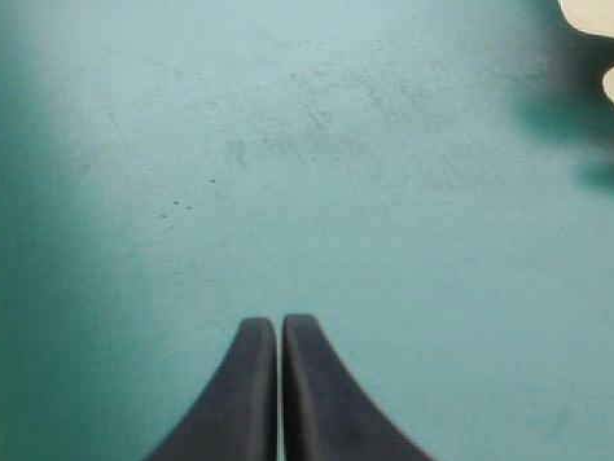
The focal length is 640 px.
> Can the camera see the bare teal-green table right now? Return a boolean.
true
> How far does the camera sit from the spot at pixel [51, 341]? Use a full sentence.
From the lens, the spot at pixel [51, 341] is about 33.2 cm away.
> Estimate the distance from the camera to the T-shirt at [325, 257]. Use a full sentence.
This photo doesn't show any T-shirt.
